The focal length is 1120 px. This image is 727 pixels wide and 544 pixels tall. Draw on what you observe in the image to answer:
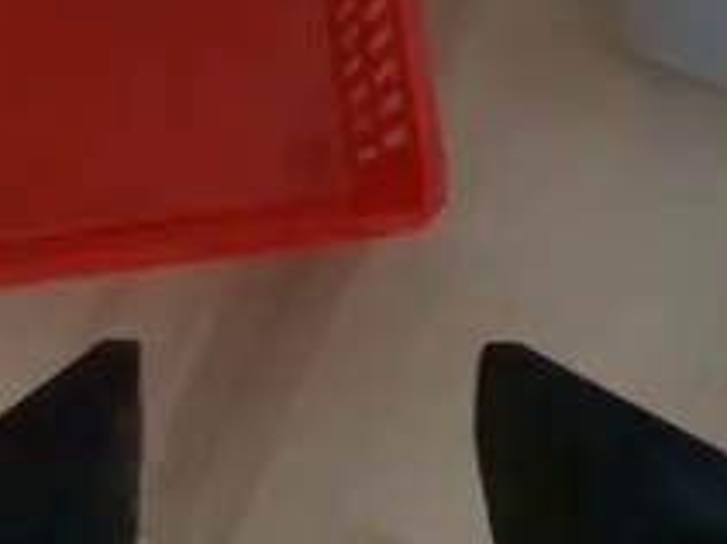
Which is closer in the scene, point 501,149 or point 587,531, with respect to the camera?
point 587,531

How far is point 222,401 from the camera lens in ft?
0.89

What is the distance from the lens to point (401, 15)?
0.22 meters

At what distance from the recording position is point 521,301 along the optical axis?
277mm

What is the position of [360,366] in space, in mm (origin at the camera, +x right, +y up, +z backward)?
(-2, -23, -274)

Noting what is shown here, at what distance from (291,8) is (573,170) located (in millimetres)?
80

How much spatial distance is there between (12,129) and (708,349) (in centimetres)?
17.8

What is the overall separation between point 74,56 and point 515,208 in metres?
0.12

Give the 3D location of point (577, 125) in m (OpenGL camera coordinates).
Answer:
(0.051, 0.036, -0.279)

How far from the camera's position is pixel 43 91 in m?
0.27

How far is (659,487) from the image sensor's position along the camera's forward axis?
79 mm

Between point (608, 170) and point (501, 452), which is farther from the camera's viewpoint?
point (608, 170)

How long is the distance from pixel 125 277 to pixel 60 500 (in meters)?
0.20

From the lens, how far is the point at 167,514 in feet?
0.88

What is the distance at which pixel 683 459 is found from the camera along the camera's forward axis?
8.4 centimetres

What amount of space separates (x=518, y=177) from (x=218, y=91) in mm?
76

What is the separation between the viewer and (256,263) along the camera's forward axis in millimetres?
272

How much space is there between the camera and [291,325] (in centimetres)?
27.3

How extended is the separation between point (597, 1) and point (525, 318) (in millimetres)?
80

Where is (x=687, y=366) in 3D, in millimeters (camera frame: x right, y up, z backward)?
(76, -22, -279)

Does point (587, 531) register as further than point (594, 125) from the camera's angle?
No
